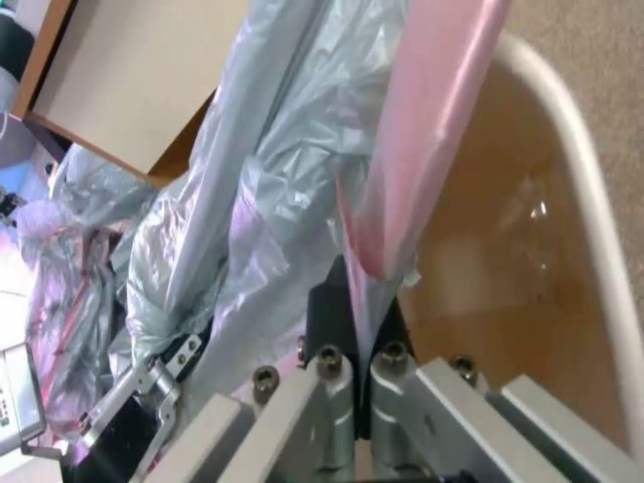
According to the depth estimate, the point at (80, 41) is 36 centimetres from the camera.
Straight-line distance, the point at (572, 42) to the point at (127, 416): 60 centimetres.
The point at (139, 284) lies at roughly 21 centimetres from the camera.
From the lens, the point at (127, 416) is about 20 centimetres away.
